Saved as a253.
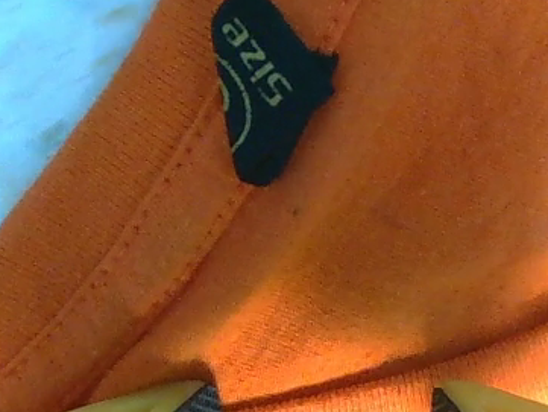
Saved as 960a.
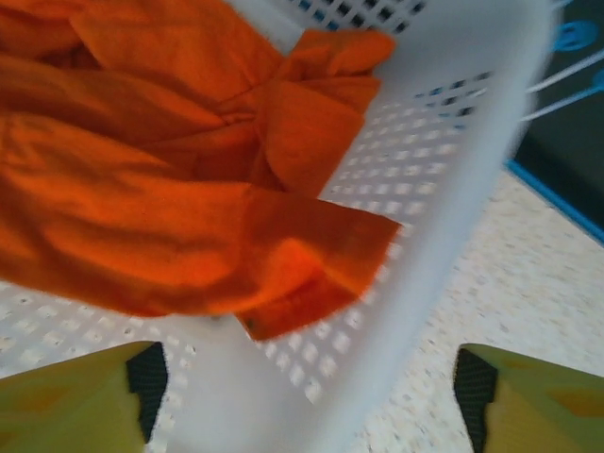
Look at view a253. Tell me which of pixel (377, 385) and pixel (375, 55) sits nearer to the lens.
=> pixel (375, 55)
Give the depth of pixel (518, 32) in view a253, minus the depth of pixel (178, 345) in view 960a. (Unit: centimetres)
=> -13.0
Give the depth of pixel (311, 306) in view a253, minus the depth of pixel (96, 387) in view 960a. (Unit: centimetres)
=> 2.1
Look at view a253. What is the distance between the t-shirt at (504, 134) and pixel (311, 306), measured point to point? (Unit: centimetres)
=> 3.8
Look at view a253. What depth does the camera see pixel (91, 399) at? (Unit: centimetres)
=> 8.6
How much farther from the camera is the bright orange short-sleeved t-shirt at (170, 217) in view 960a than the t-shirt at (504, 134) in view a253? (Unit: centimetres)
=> 7.4
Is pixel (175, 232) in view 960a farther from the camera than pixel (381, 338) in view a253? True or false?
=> True.
